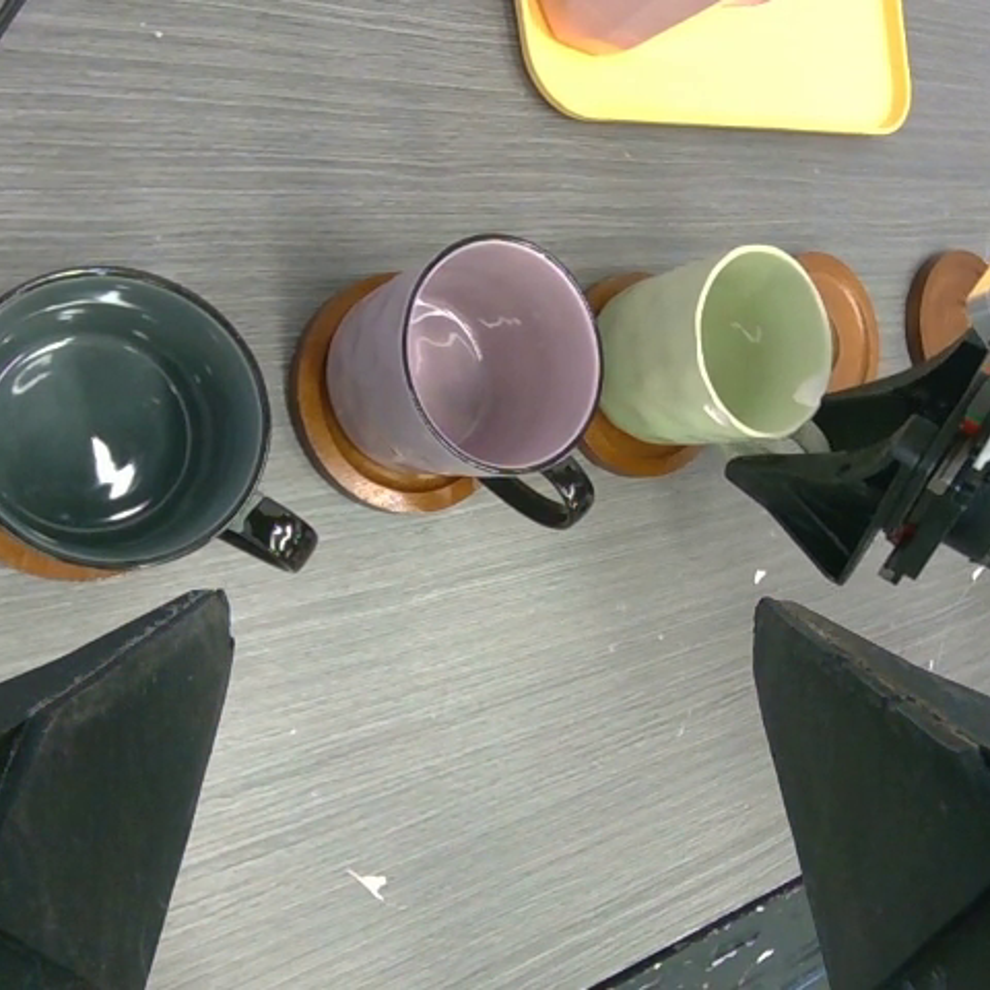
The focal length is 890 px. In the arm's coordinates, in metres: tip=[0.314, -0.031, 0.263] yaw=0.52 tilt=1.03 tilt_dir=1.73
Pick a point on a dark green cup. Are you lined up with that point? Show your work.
Dark green cup: pixel (106, 390)
Where the gripper would land if it went straight down: (184, 574)
Gap right in the picture ≈ -0.034 m
Gap up in the picture ≈ 0.069 m
Picture right, in the arm's axes = (cos(yaw), sin(yaw)) = (cos(0.52), sin(0.52)) = (0.868, 0.497)
Picture up, in the arm's axes = (-sin(yaw), cos(yaw)) = (-0.497, 0.868)
Move = gap right × picture right + gap up × picture up = -0.034 × (0.868, 0.497) + 0.069 × (-0.497, 0.868) = (-0.064, 0.043) m
Goal = tip + move = (0.314, -0.031) + (-0.064, 0.043) = (0.250, 0.012) m
Distance to move = √((-0.064)² + 0.043²) = 0.077 m
Lined up (within 0.02 m)? 0.077 ≥ 0.02, so no
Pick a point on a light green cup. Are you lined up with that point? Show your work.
Light green cup: pixel (724, 335)
Where the gripper would land if it went straight down: (184, 574)
Gap right in the picture ≈ 0.245 m
Gap up in the picture ≈ 0.119 m
Picture right, in the arm's axes = (cos(yaw), sin(yaw)) = (cos(0.52), sin(0.52)) = (0.868, 0.497)
Picture up, in the arm's axes = (-sin(yaw), cos(yaw)) = (-0.497, 0.868)
Move = gap right × picture right + gap up × picture up = 0.245 × (0.868, 0.497) + 0.119 × (-0.497, 0.868) = (0.154, 0.225) m
Goal = tip + move = (0.314, -0.031) + (0.154, 0.225) = (0.468, 0.194) m
Distance to move = √(0.154² + 0.225²) = 0.273 m
Lined up (within 0.02 m)? 0.273 ≥ 0.02, so no
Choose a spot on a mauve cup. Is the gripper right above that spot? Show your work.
Mauve cup: pixel (463, 359)
Where the gripper would land if it went straight down: (184, 574)
Gap right in the picture ≈ 0.117 m
Gap up in the picture ≈ 0.098 m
Picture right, in the arm's axes = (cos(yaw), sin(yaw)) = (cos(0.52), sin(0.52)) = (0.868, 0.497)
Picture up, in the arm's axes = (-sin(yaw), cos(yaw)) = (-0.497, 0.868)
Move = gap right × picture right + gap up × picture up = 0.117 × (0.868, 0.497) + 0.098 × (-0.497, 0.868) = (0.053, 0.143) m
Goal = tip + move = (0.314, -0.031) + (0.053, 0.143) = (0.367, 0.112) m
Distance to move = √(0.053² + 0.143²) = 0.153 m
Lined up (within 0.02 m)? 0.153 ≥ 0.02, so no
